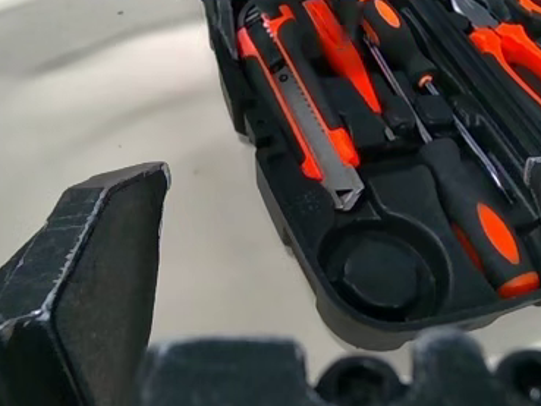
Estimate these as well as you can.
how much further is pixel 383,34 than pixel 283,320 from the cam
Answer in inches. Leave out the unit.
3.3
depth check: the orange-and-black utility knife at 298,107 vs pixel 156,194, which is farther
orange-and-black utility knife at 298,107
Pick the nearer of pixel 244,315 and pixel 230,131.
pixel 244,315
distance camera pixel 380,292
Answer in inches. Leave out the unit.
10.0
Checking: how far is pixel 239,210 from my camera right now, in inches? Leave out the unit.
11.7
